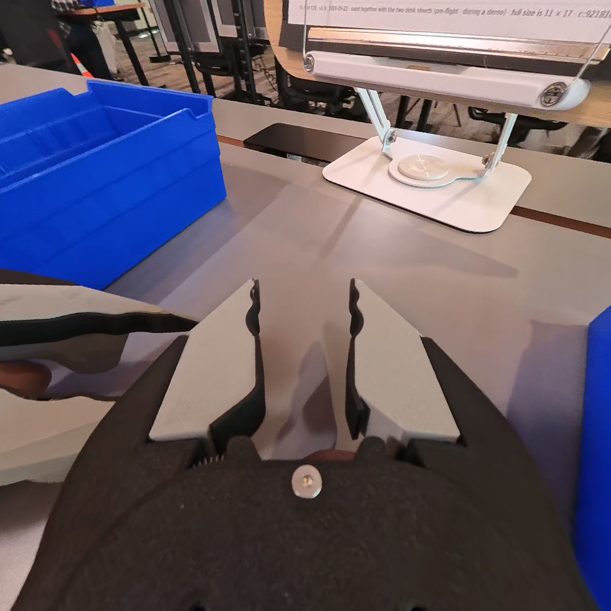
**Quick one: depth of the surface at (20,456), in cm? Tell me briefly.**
In camera coordinates, the surface at (20,456) has a depth of 8.2 cm.

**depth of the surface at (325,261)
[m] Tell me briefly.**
Relative to the camera, the surface at (325,261) sits at a depth of 0.251 m.

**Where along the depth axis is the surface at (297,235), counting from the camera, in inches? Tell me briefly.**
From the lens, the surface at (297,235) is about 10.9 in away.

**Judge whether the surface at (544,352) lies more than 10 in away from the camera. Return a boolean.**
false

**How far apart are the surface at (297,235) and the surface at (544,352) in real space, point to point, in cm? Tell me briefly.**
A string stretched from the surface at (297,235) to the surface at (544,352) would measure 23.1 cm.

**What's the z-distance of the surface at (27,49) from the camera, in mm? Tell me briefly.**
Looking through the camera, the surface at (27,49) is about 1488 mm away.

